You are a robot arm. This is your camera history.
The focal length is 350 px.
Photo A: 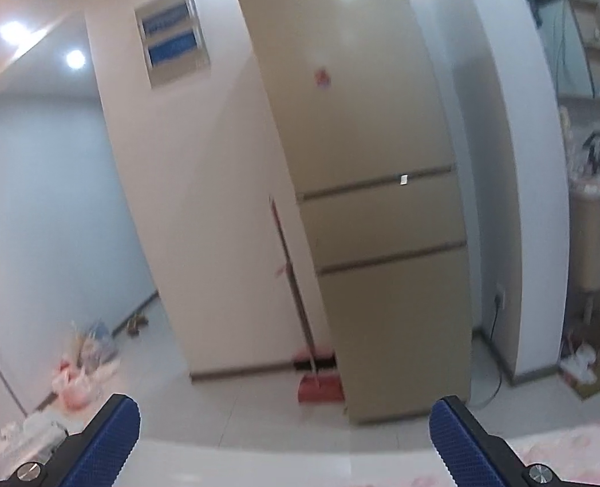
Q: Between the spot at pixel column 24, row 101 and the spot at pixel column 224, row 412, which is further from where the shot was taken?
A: That would be the spot at pixel column 24, row 101.
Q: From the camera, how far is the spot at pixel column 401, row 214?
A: 106 centimetres from the camera.
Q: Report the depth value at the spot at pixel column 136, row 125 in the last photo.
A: It's roughly 157 centimetres from the lens.
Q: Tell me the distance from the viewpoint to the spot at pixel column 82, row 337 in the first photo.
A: Estimated at 238 centimetres.
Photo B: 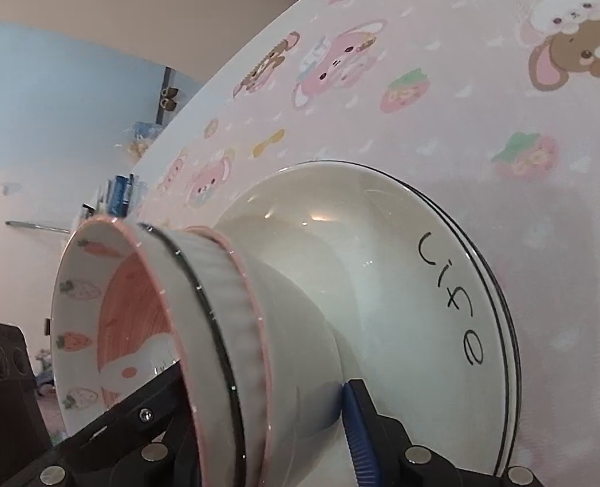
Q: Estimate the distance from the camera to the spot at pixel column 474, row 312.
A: I'd estimate 9 centimetres.
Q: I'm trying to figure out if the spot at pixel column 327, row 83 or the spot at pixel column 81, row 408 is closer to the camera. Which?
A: The nearer one is the spot at pixel column 81, row 408.
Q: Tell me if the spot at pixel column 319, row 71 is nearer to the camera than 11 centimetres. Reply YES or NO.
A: NO
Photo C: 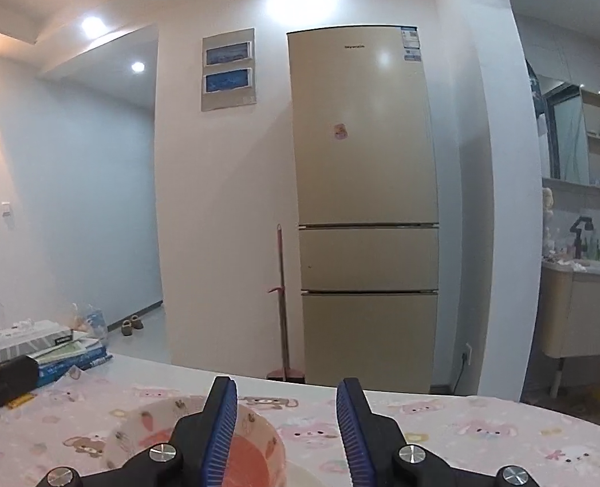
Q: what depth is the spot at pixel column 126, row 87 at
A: Looks like 287 centimetres.
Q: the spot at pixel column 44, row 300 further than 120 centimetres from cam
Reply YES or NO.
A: YES
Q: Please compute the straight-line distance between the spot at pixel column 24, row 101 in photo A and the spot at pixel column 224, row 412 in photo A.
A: About 296 centimetres apart.
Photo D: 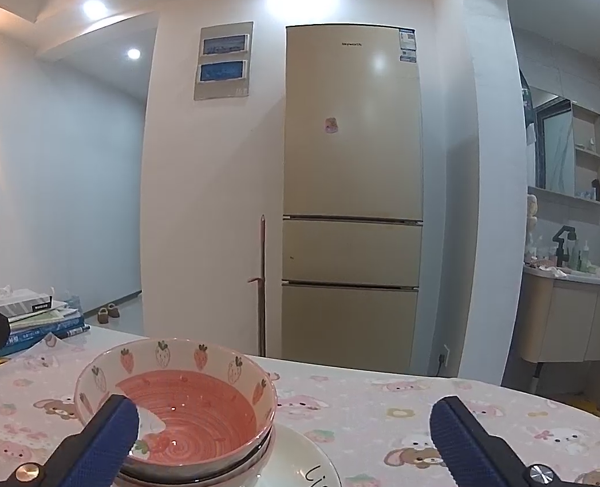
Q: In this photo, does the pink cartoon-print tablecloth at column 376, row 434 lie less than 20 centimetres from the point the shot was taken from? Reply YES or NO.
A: NO
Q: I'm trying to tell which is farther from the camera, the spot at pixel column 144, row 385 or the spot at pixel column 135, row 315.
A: Farther: the spot at pixel column 135, row 315
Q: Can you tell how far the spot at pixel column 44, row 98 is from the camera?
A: About 219 centimetres.
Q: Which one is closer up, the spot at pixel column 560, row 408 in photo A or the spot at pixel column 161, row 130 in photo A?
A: Going with the spot at pixel column 560, row 408 in photo A.
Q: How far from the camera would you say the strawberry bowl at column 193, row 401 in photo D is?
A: That's 22 centimetres.
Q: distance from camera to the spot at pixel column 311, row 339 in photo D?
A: Roughly 131 centimetres from the viewpoint.
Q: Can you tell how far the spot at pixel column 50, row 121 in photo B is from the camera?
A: Looks like 221 centimetres.
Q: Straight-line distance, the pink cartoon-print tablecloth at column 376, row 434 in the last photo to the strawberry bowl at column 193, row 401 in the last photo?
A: Approximately 21 centimetres.
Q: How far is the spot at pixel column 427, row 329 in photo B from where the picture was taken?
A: That's 12 centimetres.
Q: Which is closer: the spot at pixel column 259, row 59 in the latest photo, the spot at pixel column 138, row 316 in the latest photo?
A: The spot at pixel column 259, row 59 in the latest photo is closer to the camera.
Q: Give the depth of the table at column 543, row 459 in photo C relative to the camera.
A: Its depth is about 28 centimetres.
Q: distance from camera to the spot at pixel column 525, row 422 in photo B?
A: Around 10 centimetres.
